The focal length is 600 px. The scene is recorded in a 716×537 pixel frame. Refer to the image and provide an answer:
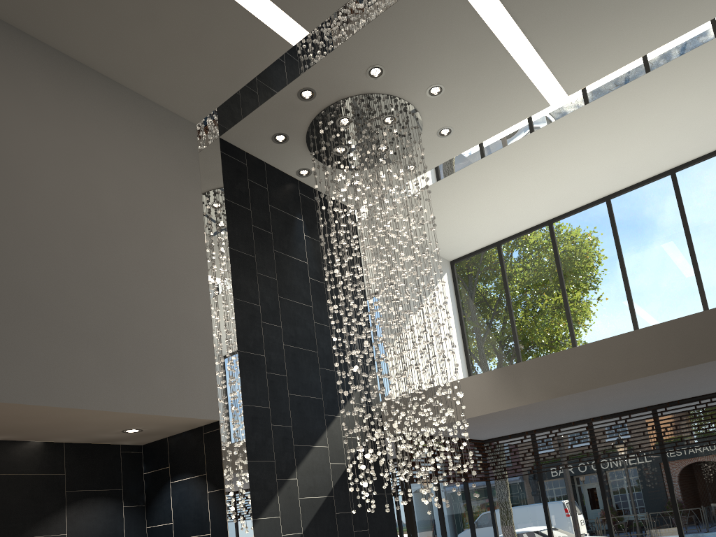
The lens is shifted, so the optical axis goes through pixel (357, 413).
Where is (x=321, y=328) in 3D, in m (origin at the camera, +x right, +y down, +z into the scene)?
(-0.43, -1.01, 7.17)

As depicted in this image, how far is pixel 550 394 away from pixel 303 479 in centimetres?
288

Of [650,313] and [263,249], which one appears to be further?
[650,313]

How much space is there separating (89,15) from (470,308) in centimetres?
673

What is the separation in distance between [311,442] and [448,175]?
393 centimetres

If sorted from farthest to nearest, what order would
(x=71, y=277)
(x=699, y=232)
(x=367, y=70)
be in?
1. (x=699, y=232)
2. (x=367, y=70)
3. (x=71, y=277)

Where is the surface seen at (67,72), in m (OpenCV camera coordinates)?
(-2.49, -2.92, 5.17)

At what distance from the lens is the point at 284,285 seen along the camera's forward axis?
268 inches

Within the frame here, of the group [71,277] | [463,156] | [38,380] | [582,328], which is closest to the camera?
[38,380]

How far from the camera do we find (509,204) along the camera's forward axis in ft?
28.4

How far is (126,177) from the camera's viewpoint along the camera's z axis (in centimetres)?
542

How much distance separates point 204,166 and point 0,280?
264cm

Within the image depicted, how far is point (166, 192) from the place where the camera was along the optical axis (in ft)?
18.8

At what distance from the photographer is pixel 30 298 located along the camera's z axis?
450cm

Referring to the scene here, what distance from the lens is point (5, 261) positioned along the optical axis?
441 cm

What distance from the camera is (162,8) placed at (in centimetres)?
487

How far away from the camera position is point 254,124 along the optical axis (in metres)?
6.35

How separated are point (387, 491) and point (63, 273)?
4.36m

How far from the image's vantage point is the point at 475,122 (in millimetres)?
6752

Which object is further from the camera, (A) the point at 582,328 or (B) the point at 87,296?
(A) the point at 582,328

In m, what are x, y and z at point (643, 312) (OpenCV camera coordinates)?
(3.96, -1.40, 8.35)

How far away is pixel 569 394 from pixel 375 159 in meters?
3.36

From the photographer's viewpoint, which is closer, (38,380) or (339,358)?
(38,380)
